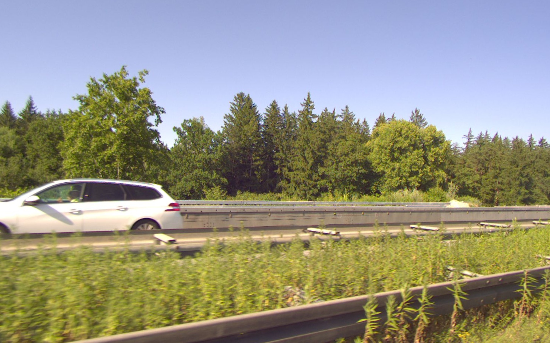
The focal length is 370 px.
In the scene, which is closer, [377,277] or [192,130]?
[377,277]

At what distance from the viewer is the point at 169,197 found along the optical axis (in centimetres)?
832

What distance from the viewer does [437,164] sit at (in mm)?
73599

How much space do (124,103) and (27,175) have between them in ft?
196

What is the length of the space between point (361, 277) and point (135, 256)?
1841mm

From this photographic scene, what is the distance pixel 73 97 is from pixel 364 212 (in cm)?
1444

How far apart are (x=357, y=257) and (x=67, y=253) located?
235cm

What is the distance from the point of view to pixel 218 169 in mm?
72399

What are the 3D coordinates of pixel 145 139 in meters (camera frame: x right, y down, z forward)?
(-6.81, -1.60, 19.20)

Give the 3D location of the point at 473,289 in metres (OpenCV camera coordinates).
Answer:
(1.88, 1.08, 3.52)

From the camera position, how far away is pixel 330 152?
70.1m

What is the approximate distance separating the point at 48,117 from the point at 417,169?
70639mm

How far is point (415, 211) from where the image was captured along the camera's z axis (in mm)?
16924

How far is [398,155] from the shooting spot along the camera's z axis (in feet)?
226

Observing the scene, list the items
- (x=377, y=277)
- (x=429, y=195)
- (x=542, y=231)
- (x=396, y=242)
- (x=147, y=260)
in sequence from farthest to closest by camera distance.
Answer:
(x=429, y=195) → (x=542, y=231) → (x=396, y=242) → (x=377, y=277) → (x=147, y=260)

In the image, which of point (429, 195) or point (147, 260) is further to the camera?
point (429, 195)

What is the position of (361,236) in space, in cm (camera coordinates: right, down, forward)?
(93, 68, 401)

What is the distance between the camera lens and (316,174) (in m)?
74.2

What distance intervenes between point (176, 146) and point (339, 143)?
32642mm

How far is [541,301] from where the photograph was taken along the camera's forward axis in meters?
3.85

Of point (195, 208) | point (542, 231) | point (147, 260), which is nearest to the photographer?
point (147, 260)

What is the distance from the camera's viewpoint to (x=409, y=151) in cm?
6871

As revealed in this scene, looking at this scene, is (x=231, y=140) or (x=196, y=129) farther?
(x=231, y=140)
